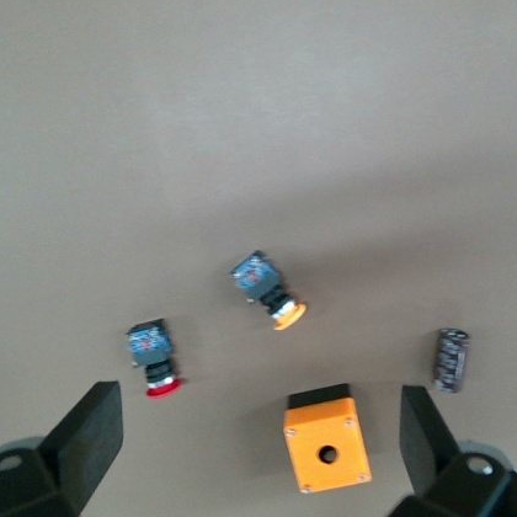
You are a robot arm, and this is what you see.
What's the approach-axis offset to the orange box at 323,431 from the fingertips in centimeters? Around 29.1cm forward.
Please give the horizontal and the vertical move that line up the jaws with the orange box at 323,431. (Unit: centimeters) You'd go 3.9cm right and 18.3cm down.
